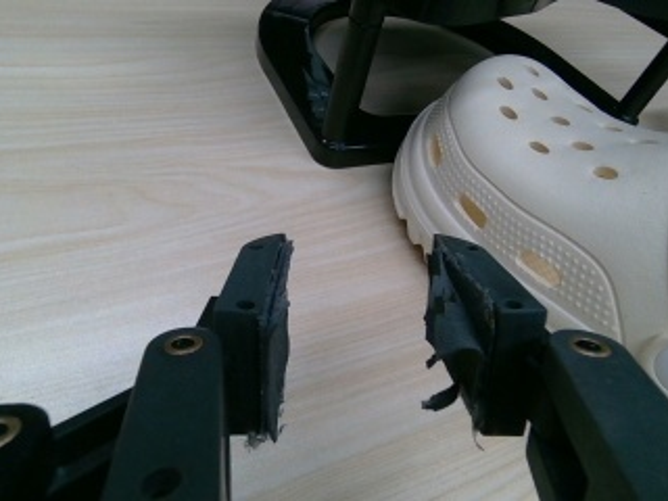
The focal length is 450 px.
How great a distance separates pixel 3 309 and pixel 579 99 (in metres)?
0.268

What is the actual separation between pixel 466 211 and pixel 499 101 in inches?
2.15

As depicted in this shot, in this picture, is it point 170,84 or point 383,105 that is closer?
point 170,84

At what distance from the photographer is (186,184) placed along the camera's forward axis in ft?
0.733

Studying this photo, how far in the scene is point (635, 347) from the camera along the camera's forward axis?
0.150 metres

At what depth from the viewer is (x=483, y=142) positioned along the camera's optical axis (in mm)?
194

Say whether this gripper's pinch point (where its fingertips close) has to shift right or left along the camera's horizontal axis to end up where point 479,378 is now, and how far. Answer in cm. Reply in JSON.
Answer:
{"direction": "right", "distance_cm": 1.9}

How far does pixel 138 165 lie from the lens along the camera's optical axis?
22.5 cm

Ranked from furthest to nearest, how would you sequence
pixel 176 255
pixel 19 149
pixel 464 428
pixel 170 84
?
1. pixel 170 84
2. pixel 19 149
3. pixel 176 255
4. pixel 464 428

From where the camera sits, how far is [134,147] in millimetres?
233

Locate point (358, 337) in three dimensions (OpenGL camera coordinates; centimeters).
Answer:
(1.0, -3.6, -18.8)

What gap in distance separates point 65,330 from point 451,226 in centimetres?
15.9

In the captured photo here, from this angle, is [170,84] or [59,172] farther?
[170,84]

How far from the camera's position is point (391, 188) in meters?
0.256

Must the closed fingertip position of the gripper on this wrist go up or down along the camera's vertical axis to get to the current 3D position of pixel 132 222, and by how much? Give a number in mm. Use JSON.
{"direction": "up", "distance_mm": 20}

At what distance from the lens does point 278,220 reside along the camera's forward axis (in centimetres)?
22.2

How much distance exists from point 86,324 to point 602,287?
0.609 feet

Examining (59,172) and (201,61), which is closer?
(59,172)

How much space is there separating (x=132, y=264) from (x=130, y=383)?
53 millimetres

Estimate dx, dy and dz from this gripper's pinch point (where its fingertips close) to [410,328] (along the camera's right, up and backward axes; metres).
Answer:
(0.026, -0.026, -0.083)

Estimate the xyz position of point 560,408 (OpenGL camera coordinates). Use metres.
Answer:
(0.033, -0.023, -0.066)

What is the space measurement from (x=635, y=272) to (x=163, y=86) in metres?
0.260

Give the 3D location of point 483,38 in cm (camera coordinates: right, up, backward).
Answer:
(13.5, 19.3, -41.4)

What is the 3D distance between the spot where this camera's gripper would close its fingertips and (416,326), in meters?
0.093

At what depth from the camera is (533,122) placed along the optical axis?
7.80 inches

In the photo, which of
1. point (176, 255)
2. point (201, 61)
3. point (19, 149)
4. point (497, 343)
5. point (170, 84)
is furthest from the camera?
point (201, 61)

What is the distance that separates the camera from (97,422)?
65 mm
